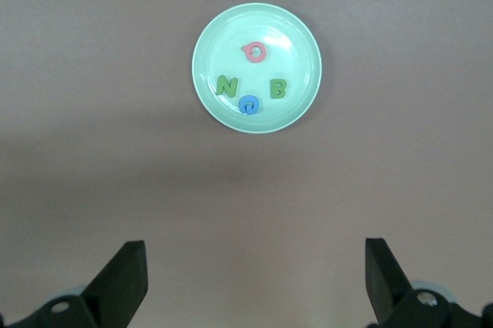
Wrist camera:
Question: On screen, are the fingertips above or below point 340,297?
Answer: The fingertips appear above point 340,297 in the shot.

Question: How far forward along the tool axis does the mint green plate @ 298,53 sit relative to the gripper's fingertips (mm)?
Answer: In the pointing direction, the distance still to close between the jaws and the mint green plate @ 298,53 is 430 millimetres.

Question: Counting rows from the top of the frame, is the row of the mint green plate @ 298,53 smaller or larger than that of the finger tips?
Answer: The row number is smaller for the mint green plate @ 298,53.

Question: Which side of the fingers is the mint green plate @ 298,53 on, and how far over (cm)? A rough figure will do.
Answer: The left-right offset of the mint green plate @ 298,53 with respect to the end effector is 4 centimetres right.

